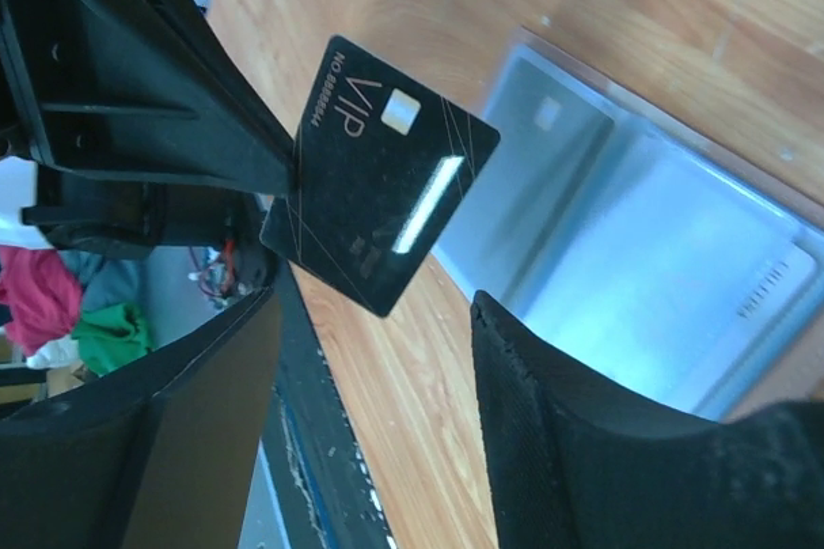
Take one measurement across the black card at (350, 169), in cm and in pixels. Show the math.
Physical size ≈ 5.2 cm
Endpoints: (297, 136), (444, 227)
Size in the image = √((444 - 297)² + (227 - 136)²) = 173 px
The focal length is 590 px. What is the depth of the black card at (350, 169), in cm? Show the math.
Depth = focal length × physical size / size in the image = 590 × 5.2 / 173 = 17.7 cm
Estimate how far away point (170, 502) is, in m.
0.078
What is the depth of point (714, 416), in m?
0.157
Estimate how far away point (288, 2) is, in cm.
44.2
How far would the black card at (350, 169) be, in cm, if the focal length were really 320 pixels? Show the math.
Depth = focal length × physical size / size in the image = 320 × 5.2 / 173 = 9.6 cm
